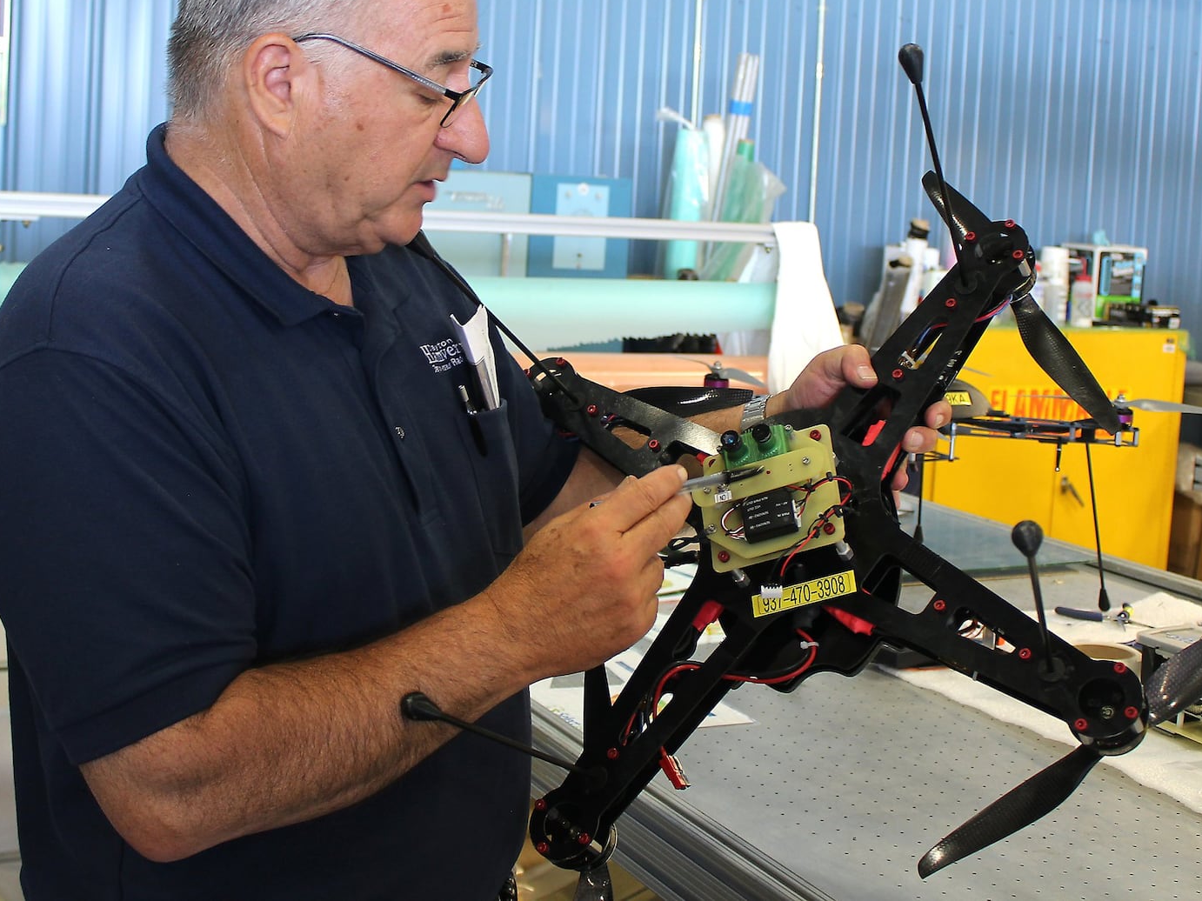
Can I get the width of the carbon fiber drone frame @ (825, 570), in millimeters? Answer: 499 mm
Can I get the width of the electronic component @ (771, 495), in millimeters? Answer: 105 mm
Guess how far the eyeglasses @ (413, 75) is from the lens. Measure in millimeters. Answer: 1350 mm
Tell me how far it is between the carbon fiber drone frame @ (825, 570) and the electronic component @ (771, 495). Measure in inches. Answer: 3.3 in
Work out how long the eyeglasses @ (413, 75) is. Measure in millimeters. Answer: 137 mm
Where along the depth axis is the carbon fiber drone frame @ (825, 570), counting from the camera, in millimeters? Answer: 1434 mm
